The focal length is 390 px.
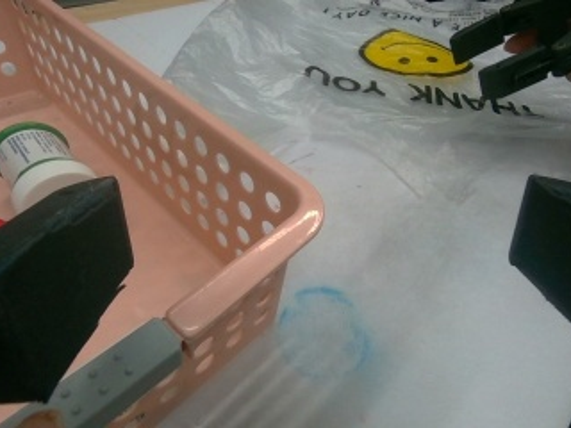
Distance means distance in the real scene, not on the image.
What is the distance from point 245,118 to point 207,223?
0.427 feet

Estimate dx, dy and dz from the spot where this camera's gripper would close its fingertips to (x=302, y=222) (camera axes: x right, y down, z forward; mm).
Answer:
(-4, 7, 18)

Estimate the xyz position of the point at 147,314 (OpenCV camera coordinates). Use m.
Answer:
(-0.066, 0.048, 0.187)

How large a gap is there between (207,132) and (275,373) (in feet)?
0.360

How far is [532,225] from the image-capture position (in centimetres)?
7.5

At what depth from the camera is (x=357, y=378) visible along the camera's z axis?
176 mm

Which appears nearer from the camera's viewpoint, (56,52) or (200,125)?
(200,125)

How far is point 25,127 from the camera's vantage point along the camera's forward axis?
211mm

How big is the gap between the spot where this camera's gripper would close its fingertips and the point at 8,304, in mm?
73

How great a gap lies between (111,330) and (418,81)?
33.7 centimetres

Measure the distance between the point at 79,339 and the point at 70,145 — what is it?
231mm

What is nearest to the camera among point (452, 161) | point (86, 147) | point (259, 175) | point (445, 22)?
point (259, 175)

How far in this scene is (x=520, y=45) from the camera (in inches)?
11.38

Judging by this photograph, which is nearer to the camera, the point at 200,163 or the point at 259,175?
the point at 259,175

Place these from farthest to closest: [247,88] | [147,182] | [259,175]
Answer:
[247,88], [147,182], [259,175]

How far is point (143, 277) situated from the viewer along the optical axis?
0.200m

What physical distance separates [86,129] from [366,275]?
20.6cm

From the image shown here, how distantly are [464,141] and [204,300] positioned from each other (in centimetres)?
27.9

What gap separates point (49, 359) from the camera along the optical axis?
63mm

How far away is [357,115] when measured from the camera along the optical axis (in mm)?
322

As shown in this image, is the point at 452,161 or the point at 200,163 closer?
the point at 200,163

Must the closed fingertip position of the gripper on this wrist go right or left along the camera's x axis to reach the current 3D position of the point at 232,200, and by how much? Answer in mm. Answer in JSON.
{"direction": "left", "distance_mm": 32}

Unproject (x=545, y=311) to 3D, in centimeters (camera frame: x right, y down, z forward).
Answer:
(14.4, 5.4, 20.7)

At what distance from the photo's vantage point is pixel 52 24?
226 millimetres

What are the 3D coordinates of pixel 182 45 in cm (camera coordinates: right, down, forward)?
(-9.9, -16.4, 38.0)

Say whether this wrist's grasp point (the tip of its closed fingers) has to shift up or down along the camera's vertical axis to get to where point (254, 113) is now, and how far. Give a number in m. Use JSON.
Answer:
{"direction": "up", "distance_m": 0.075}

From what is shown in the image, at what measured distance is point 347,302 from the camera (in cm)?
20.3
